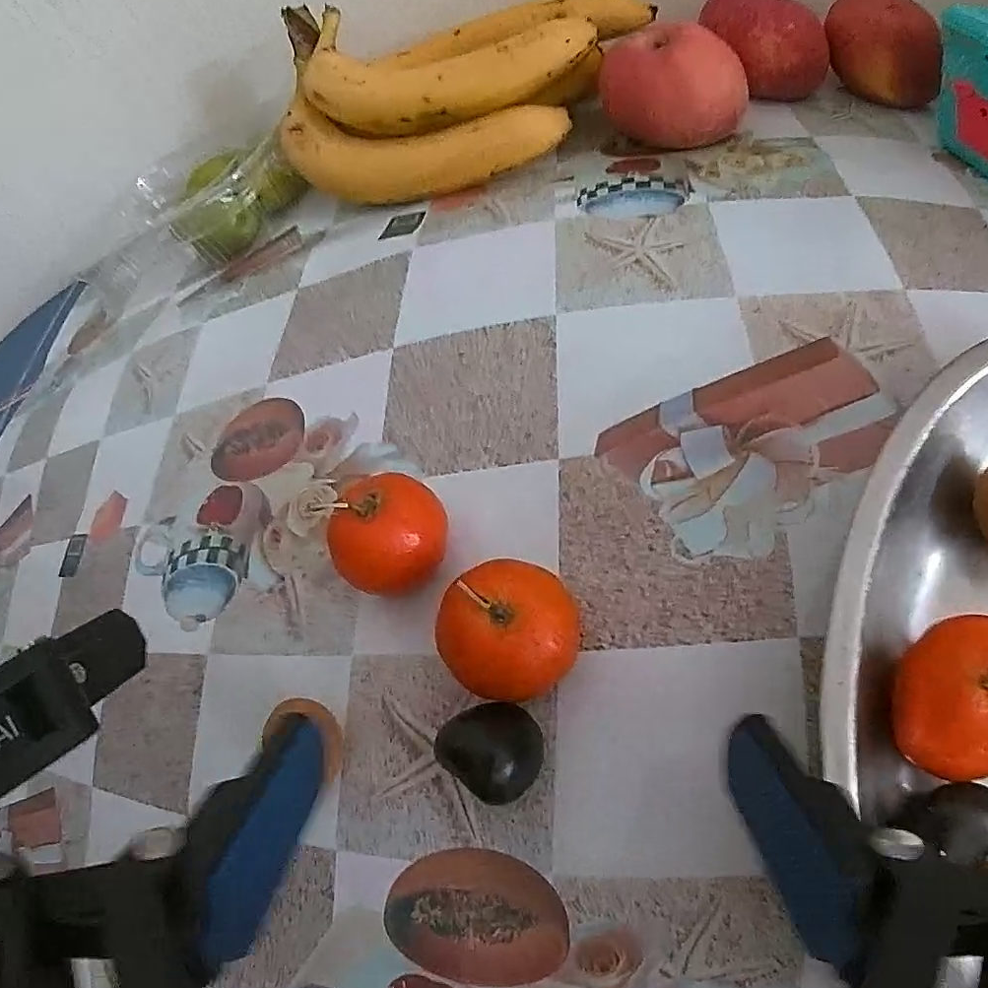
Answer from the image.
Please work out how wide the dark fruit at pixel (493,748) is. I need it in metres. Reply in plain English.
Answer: About 0.025 m.
